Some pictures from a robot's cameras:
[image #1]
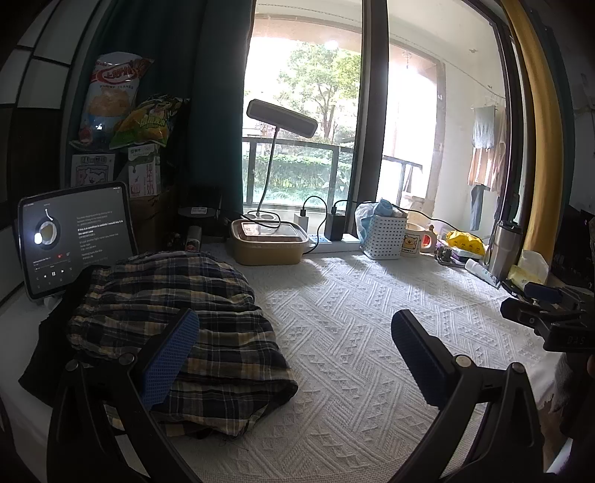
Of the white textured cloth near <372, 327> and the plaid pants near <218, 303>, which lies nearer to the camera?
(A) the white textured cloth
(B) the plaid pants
B
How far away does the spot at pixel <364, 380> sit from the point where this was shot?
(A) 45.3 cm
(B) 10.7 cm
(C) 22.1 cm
C
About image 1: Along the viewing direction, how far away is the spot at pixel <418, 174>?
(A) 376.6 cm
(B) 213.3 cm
B
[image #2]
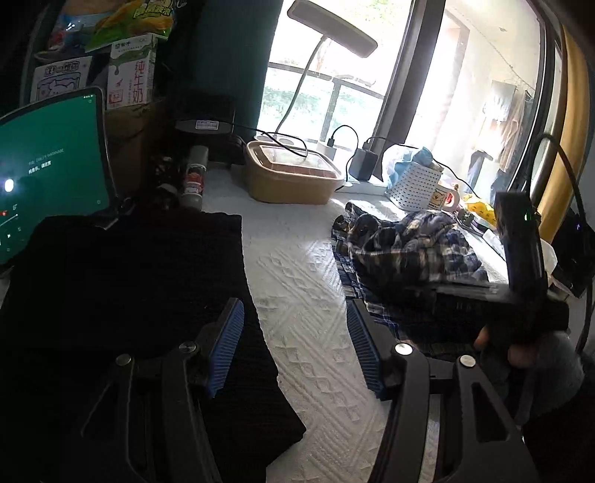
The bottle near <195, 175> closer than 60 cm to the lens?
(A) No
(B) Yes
B
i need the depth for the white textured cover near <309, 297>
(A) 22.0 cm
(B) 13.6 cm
A
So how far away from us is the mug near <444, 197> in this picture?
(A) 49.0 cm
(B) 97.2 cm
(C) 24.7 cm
A
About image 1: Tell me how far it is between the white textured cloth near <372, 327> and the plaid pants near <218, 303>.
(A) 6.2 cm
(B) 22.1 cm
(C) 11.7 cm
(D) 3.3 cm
B
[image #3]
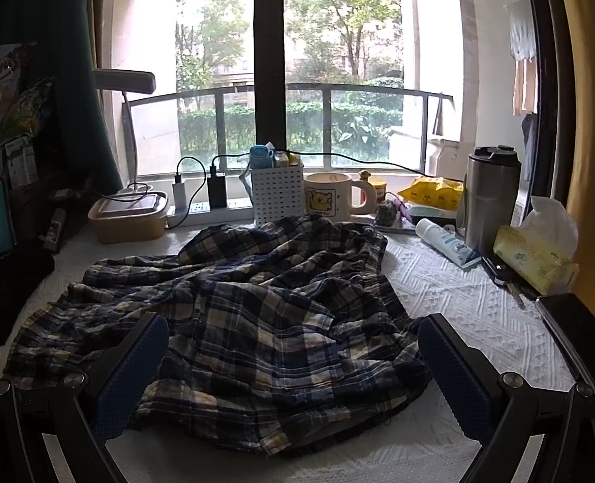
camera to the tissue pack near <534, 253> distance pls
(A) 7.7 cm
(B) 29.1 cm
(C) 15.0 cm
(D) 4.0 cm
B
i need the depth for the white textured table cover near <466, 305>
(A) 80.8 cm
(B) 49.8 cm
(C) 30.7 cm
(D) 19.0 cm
C
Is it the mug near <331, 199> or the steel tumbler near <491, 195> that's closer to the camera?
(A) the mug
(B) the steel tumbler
B
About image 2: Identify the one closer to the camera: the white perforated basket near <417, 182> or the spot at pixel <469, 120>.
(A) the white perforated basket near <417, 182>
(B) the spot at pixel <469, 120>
A
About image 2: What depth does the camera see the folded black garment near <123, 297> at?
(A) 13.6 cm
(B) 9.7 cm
A
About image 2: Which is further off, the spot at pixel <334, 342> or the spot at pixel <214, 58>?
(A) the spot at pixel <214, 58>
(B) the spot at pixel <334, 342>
A
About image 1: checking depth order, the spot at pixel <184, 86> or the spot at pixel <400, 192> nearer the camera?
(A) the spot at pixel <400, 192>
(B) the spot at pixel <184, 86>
B
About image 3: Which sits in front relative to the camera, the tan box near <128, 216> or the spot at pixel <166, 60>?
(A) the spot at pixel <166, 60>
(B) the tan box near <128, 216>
B
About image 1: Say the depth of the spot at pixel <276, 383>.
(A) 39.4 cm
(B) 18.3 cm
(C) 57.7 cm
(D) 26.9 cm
B
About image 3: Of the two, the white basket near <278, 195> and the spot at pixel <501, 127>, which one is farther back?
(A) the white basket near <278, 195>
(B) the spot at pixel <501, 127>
B
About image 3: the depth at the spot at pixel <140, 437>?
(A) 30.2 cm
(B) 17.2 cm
B
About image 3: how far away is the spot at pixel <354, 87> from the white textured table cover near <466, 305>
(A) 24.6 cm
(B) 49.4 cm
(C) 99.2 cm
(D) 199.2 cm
D
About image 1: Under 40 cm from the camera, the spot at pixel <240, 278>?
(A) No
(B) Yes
B
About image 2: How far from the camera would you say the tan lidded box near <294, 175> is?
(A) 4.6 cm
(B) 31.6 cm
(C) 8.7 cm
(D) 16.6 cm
B
